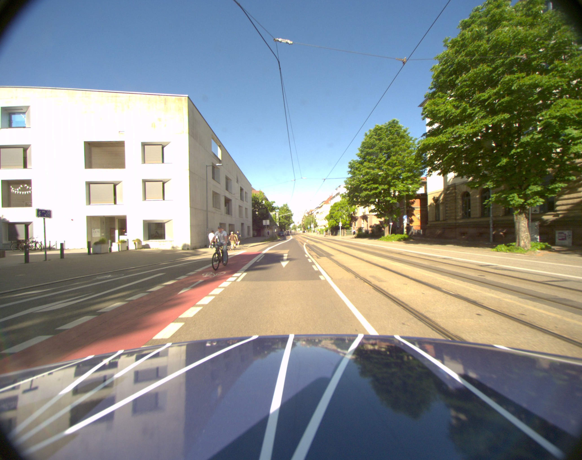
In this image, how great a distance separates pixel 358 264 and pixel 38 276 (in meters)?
13.1

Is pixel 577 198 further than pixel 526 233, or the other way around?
pixel 577 198

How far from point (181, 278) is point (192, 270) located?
1527mm

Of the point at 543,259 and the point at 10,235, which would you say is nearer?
the point at 543,259

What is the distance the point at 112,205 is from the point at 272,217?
1004 inches

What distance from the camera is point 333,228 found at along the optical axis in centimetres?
6000

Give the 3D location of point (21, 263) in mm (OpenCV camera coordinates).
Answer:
(-14468, 1678, 10921)

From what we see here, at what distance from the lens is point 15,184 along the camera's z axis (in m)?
18.9

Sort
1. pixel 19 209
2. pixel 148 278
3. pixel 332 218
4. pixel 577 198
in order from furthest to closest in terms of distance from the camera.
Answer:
1. pixel 332 218
2. pixel 19 209
3. pixel 577 198
4. pixel 148 278

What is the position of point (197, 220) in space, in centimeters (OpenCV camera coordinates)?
(-902, -115, 1953)

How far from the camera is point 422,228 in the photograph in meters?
34.9

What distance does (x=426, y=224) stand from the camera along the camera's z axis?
34.8 m

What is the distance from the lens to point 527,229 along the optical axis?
14.2 m

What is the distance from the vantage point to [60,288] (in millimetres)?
6735

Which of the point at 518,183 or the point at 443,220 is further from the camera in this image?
the point at 443,220

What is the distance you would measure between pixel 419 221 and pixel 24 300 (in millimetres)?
41207

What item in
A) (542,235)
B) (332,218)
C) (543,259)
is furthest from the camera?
(332,218)

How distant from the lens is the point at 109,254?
14585 millimetres

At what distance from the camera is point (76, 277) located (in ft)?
26.5

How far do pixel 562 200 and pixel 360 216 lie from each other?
40.7m

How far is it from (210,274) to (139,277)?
2.77 m

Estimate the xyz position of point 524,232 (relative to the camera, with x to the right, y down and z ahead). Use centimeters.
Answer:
(1339, 1, 1178)

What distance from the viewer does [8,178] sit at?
58.9 feet
